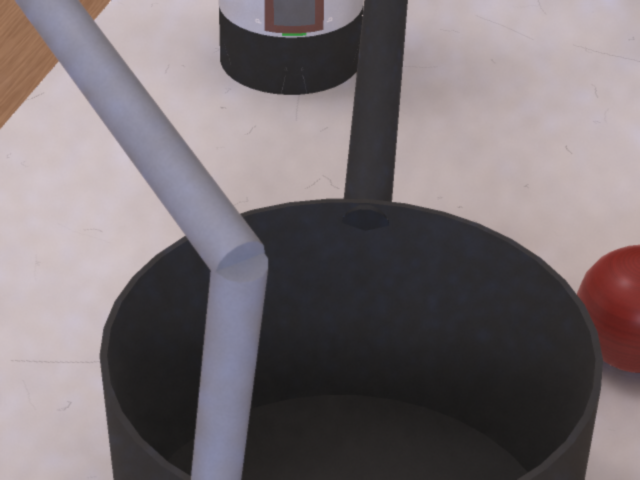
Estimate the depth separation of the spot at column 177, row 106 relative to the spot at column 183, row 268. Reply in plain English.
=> The distance from the camera to the spot at column 177, row 106 exceeds that to the spot at column 183, row 268 by 0.293 m.
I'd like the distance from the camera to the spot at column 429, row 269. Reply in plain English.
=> The range from the camera to the spot at column 429, row 269 is 0.805 m.
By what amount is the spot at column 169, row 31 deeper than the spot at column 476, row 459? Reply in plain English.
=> The additional distance from the camera to the spot at column 169, row 31, beyond the spot at column 476, row 459, is 0.315 m.
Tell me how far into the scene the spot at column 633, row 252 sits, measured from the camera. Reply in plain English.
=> In camera coordinates, the spot at column 633, row 252 has a depth of 0.862 m.
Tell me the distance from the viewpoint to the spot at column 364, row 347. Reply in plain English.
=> The spot at column 364, row 347 appears at a camera distance of 0.839 m.
